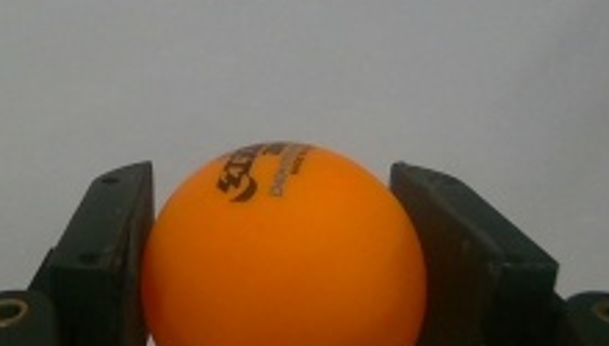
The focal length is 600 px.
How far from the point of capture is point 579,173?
224mm

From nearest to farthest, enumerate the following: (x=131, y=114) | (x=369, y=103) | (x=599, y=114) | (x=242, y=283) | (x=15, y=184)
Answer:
(x=242, y=283) < (x=15, y=184) < (x=131, y=114) < (x=369, y=103) < (x=599, y=114)

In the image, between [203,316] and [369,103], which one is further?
[369,103]

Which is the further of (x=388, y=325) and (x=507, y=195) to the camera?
(x=507, y=195)

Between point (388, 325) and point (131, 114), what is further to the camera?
point (131, 114)

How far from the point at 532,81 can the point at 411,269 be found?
170 mm

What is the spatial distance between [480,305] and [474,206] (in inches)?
0.72

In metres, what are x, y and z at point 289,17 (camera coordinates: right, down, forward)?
(-0.006, -0.054, 0.213)

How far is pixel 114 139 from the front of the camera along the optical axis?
172 mm

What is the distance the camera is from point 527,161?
0.219 metres

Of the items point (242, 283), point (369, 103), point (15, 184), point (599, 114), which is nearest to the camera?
point (242, 283)

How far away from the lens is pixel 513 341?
0.263 ft

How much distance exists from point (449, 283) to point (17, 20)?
0.509ft

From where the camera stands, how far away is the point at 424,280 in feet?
0.299

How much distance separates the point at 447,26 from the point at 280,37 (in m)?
0.066

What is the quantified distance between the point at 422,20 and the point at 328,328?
176 mm

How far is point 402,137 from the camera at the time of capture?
0.676 feet

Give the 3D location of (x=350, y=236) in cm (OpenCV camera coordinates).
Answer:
(0.6, 0.9, 8.1)

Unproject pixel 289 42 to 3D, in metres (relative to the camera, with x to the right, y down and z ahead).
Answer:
(-0.006, -0.044, 0.208)

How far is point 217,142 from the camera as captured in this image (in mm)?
183

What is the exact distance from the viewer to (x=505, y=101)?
22.8 cm

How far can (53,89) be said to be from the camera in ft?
0.566
